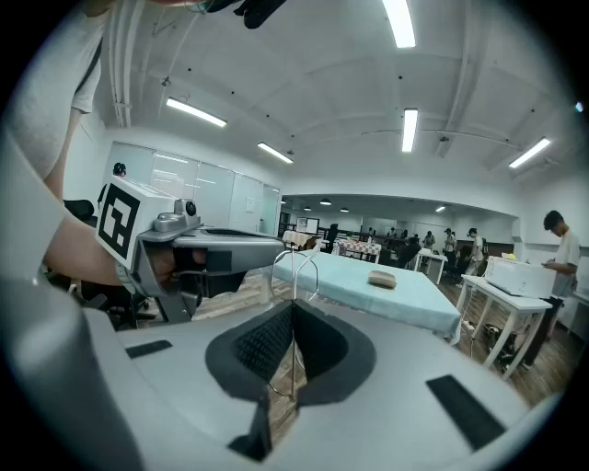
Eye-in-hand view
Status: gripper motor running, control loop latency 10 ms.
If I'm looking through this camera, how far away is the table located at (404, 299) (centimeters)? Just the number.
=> 52
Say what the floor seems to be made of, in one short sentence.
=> The floor seems to be made of wood or wood-look planks.
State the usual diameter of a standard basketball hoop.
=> A standard basketball hoop is about 46 centimetres (18 inches) across.
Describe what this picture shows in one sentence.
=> A fisheye view from a gripper with dark padded jaws holding a thin wire object, in a large white room with tables, ceiling lights and several people.
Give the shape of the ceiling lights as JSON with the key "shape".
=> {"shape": "long rectangle"}
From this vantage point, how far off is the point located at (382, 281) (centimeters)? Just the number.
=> 66
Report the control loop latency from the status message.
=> 10 ms
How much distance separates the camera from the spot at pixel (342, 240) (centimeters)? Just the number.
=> 309
